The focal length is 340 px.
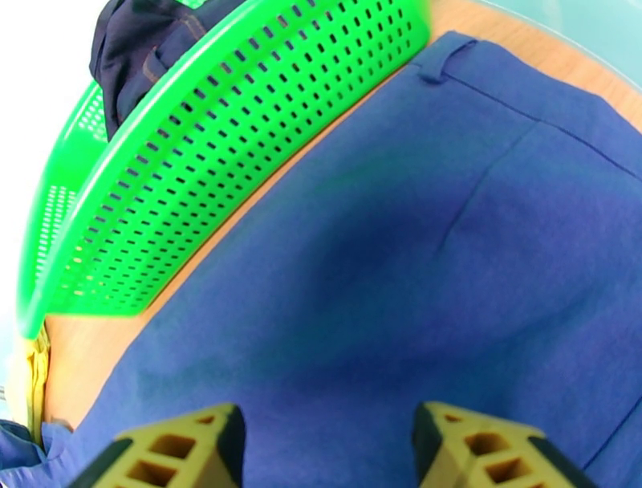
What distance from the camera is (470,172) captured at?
13.2 cm

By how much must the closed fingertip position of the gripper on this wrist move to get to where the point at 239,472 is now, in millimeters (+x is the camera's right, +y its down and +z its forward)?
(-29, 16, -9)

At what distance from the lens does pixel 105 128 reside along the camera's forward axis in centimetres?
27.6

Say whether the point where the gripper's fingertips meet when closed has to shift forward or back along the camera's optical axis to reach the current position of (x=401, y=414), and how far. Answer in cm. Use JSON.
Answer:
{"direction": "forward", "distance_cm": 2.6}

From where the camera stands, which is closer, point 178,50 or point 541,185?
point 541,185

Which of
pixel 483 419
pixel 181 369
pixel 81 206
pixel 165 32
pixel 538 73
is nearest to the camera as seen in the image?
pixel 483 419

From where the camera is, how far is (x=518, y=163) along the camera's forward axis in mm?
123

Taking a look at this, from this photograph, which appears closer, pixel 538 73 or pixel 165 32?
pixel 538 73

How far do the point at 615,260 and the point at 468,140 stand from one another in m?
0.084

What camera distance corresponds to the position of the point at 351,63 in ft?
0.481

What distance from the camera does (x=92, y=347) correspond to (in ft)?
0.819

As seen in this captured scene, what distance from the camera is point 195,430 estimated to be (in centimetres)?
7.0

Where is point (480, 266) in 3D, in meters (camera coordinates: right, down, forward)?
(0.058, 0.005, 0.121)

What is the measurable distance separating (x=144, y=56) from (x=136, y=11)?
52 mm

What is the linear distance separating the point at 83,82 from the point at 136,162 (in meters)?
0.326

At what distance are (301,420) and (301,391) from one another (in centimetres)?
1.3

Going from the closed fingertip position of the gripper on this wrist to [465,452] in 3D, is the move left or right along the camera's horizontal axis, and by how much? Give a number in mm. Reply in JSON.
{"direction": "right", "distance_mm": 28}

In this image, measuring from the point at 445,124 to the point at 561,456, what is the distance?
5.59 inches

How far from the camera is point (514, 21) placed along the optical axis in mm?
150

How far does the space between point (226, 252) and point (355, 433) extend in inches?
4.49

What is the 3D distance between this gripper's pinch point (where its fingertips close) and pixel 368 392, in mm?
38

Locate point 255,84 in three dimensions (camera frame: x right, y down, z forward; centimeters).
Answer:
(-3.1, -7.0, 12.6)

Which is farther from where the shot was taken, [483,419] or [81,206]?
[81,206]

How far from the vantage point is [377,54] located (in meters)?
0.151

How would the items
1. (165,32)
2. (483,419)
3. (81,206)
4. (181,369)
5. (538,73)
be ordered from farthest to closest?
(165,32) → (181,369) → (538,73) → (81,206) → (483,419)

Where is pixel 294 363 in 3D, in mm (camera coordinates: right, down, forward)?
(-16, 49, 143)

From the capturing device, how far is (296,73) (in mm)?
133
